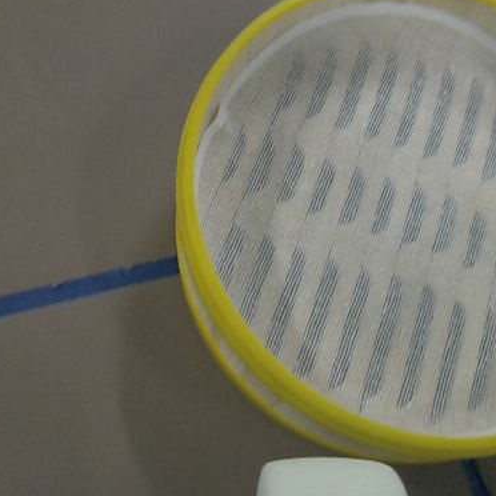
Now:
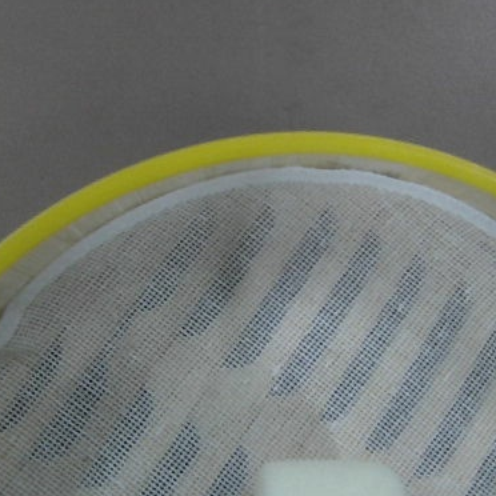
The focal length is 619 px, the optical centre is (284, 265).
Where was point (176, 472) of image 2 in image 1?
[328, 183]
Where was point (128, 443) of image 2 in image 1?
[297, 174]
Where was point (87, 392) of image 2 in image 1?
[267, 152]
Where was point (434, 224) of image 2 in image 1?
[425, 31]
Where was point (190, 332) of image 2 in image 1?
[312, 113]
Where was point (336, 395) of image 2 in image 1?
[400, 132]
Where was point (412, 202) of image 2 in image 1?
[412, 19]
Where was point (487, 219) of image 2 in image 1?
[453, 17]
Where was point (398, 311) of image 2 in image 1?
[418, 85]
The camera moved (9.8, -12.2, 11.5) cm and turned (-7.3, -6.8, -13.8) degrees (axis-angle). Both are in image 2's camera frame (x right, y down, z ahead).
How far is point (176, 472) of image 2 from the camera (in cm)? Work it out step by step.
Same point in image 1: (328, 183)
Lens distortion: small
With the camera's turn undone = (328, 183) rotated by (7.3, 6.8, 13.8) degrees = (433, 122)
Shift in y = 122 - 472 = -350 px
Pixels from centre = 122 - 265 = -143 px
Depth = (focal length * move down - pixels from centre * move ahead) / shift = (619 * (-12.2) - (-143) * 11.5) / (-350) = (-7551.8 - (-1644.5)) / (-350) = -5907.3 / (-350) = 16.9 cm
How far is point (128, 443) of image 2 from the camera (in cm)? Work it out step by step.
Same point in image 1: (297, 174)
Lens distortion: small
With the camera's turn undone = (297, 174) rotated by (7.3, 6.8, 13.8) degrees = (404, 106)
Shift in y = 106 - 443 = -337 px
Pixels from centre = 106 - 265 = -159 px
Depth = (focal length * move down - pixels from centre * move ahead) / shift = (619 * (-12.2) - (-159) * 11.5) / (-337) = (-7551.8 - (-1828.5)) / (-337) = -5723.3 / (-337) = 17.0 cm
